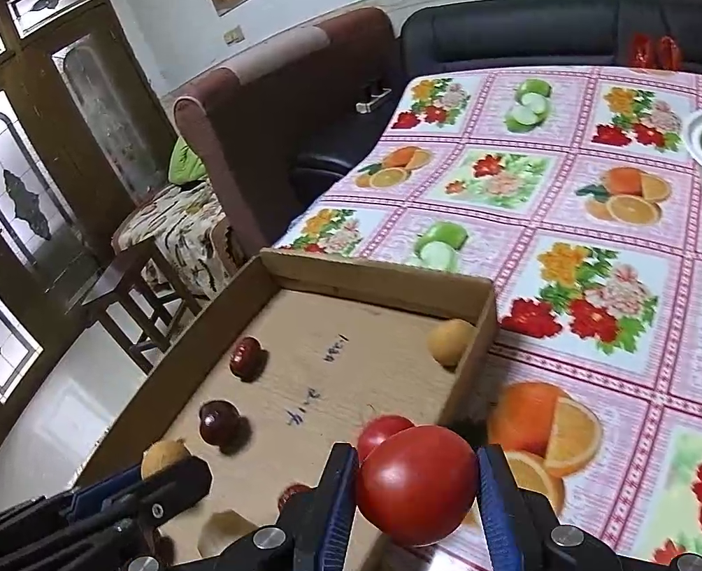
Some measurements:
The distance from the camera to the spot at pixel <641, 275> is 23 cm.
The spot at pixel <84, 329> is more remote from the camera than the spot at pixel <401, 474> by 254 cm.
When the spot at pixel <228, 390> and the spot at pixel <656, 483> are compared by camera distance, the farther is the spot at pixel <228, 390>.
